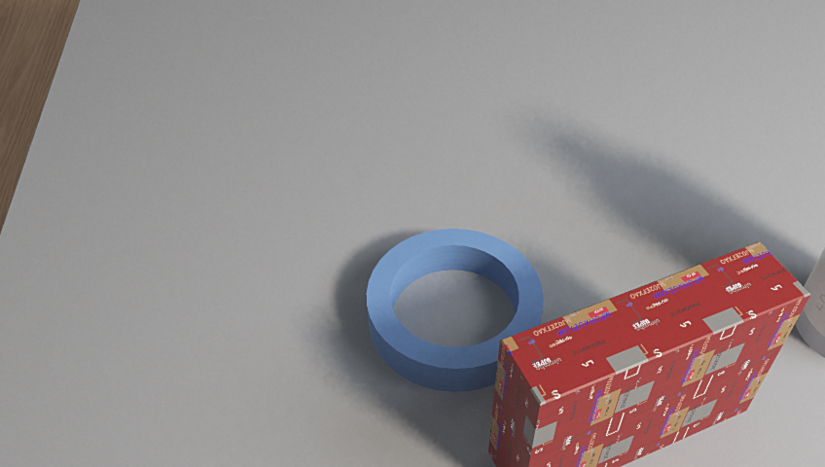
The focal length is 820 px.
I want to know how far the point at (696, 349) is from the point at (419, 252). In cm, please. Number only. 18.9
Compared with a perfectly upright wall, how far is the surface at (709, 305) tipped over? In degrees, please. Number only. 90
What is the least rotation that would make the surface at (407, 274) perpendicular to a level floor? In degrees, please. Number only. 0
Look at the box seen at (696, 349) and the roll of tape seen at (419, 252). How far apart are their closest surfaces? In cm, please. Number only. 3.6
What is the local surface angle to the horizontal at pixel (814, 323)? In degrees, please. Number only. 89
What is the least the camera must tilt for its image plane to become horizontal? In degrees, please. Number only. 42
